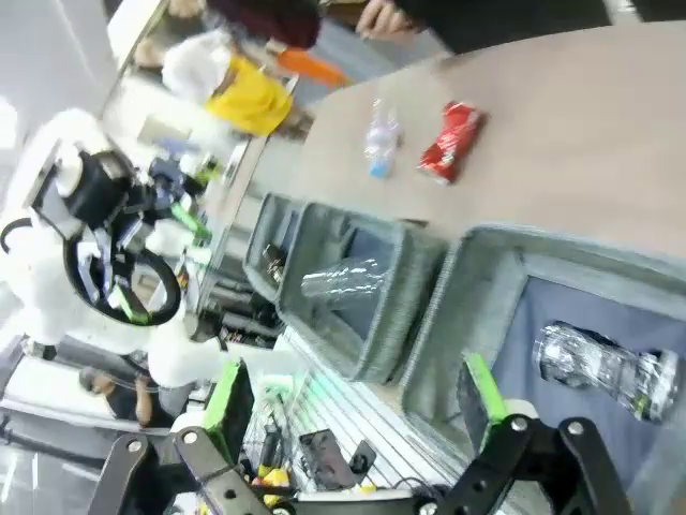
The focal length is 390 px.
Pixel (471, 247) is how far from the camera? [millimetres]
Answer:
390mm
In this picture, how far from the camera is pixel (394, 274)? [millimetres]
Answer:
454mm
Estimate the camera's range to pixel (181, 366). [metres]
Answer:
0.838m
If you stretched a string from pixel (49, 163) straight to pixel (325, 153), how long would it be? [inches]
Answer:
30.3in
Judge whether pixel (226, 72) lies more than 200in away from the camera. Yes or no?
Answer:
no
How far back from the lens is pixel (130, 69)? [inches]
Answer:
188.0in
